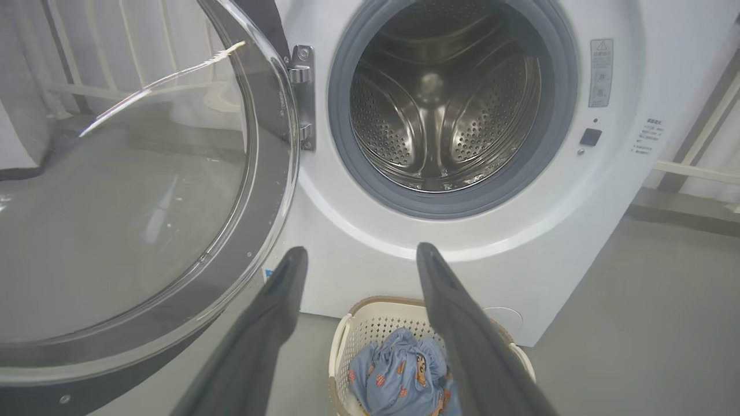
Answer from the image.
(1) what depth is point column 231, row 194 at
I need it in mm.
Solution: 319mm.
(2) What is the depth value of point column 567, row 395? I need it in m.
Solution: 0.549m.
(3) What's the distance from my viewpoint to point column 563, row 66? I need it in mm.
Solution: 346mm.
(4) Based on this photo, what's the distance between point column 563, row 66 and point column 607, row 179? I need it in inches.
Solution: 6.9in.
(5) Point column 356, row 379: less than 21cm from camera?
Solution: No.
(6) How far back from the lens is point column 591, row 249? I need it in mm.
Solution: 458mm.
